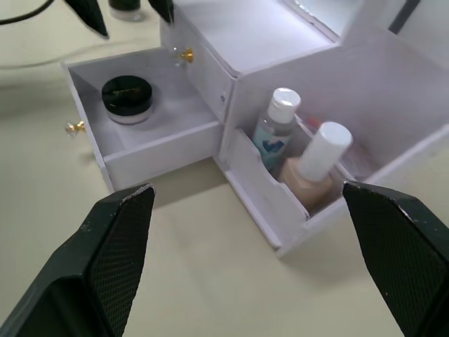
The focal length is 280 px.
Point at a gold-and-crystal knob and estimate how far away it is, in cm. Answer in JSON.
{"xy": [72, 129], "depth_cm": 27.1}
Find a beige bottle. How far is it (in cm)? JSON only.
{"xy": [306, 175], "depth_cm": 22.2}
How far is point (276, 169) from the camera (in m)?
0.27
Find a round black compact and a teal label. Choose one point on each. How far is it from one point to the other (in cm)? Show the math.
Round black compact: at (127, 95), depth ~ 29.3 cm
Teal label: at (270, 145), depth ~ 24.6 cm
Gap in the image plane ~ 15.5 cm
Depth gap = 29.3 - 24.6 = 4.7 cm
Straight-line distance = sqrt(gap in the image plane**2 + depth gap**2) = sqrt(15.5**2 + 4.7**2) = 16.2 cm
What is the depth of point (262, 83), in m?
0.24
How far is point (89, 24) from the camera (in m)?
0.23
